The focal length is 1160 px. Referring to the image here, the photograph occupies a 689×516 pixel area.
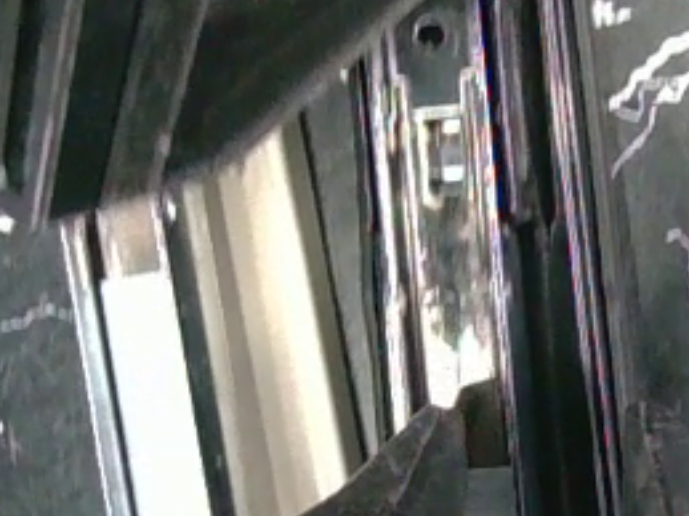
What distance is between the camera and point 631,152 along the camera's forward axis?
0.17m

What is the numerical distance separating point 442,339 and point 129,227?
47mm

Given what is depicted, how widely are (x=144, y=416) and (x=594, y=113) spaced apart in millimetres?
77

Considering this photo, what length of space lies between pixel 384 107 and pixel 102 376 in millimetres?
55

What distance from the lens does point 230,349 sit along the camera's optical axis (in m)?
0.17

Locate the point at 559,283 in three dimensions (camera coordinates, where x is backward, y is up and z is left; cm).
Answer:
(-15.4, -0.3, -2.9)

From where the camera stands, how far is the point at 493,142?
15.2 cm

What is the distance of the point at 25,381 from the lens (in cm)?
20.9

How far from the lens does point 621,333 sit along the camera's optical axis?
0.534 feet

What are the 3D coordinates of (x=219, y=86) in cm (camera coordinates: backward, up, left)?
(-10.9, 1.5, 1.1)

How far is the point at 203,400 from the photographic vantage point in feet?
0.55

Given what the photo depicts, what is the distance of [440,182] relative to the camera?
153 millimetres

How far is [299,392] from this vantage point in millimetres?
181

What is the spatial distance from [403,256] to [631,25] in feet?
0.17

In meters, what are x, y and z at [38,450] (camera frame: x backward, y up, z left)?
(-0.209, -0.033, 0.050)

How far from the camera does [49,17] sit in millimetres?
82

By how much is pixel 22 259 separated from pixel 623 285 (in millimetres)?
102
